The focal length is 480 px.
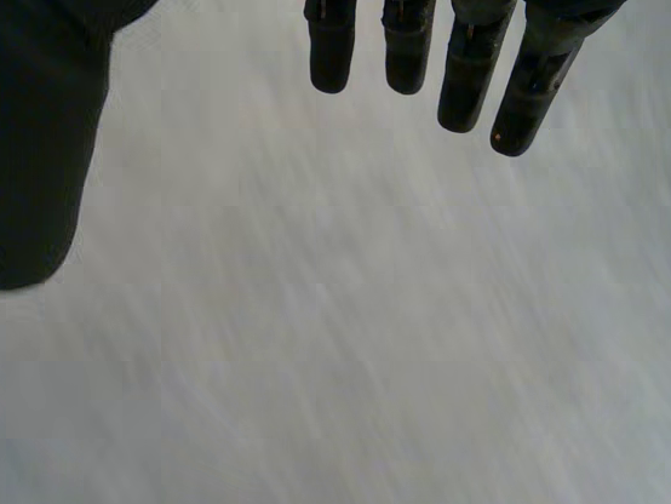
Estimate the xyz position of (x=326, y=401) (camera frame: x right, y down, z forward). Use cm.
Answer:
(-1.3, 20.1, 63.8)

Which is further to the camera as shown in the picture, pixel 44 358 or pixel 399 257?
pixel 399 257

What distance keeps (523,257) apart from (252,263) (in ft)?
1.349

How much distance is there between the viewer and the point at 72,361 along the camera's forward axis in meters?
0.541

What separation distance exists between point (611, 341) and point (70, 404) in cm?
80.2

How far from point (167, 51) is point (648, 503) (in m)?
1.019

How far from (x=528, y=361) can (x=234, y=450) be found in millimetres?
457

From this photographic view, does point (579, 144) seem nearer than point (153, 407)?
No

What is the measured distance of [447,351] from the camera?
0.696 metres

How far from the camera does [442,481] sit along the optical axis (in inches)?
27.42

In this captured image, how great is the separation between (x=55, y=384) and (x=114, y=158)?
274mm

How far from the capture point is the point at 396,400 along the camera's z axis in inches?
26.41

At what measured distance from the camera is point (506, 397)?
727 mm

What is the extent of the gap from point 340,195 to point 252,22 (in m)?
0.244

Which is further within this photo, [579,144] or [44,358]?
[579,144]

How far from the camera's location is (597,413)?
780 millimetres

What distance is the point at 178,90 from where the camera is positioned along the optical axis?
0.571 meters

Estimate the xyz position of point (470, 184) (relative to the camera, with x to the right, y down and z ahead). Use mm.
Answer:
(194, -97, 700)

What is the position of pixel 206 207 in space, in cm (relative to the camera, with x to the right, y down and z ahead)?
(-16.0, -5.5, 58.4)

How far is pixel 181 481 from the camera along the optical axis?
582 mm

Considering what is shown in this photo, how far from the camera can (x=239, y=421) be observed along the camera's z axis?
1.978 ft
